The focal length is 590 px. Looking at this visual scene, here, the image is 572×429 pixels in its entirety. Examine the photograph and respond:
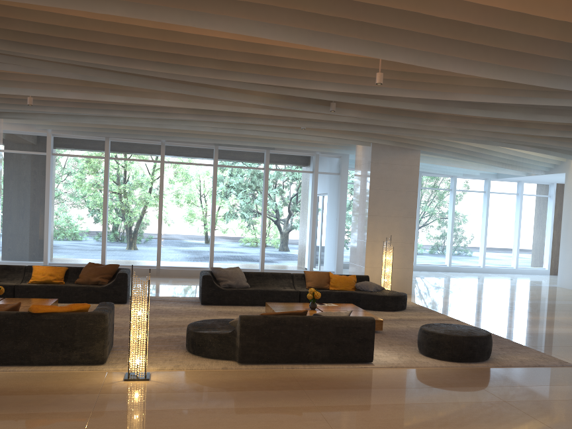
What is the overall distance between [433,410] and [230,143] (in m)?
10.7

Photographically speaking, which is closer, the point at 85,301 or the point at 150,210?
the point at 85,301

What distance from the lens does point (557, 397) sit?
6.05 metres

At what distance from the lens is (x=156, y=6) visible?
18.2 feet

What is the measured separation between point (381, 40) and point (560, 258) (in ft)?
46.5

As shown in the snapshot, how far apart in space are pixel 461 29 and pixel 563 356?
4838 millimetres

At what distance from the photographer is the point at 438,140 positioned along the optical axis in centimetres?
1406

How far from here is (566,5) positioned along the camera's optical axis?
5.80 m

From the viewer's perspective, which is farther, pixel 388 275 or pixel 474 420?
pixel 388 275

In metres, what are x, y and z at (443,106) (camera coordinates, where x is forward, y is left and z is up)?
(9.17, -2.46, 1.67)

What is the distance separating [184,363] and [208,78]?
3.82 m

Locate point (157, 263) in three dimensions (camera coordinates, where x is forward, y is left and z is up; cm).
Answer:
(1545, 337, -130)

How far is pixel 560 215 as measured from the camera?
22.1 m

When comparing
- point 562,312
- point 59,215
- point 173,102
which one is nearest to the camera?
point 173,102

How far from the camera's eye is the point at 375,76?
310 inches

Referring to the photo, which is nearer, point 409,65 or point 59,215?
point 409,65

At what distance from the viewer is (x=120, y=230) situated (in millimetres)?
15485

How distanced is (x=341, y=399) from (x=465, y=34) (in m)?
3.92

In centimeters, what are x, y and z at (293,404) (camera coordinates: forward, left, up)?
(548, -7, -180)

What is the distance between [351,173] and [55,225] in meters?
10.0

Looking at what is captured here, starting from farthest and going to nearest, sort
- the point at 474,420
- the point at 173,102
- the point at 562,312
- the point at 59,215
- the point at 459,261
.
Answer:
the point at 459,261, the point at 59,215, the point at 562,312, the point at 173,102, the point at 474,420

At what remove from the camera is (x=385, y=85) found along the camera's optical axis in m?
8.02

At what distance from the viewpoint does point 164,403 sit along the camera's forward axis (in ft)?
17.6
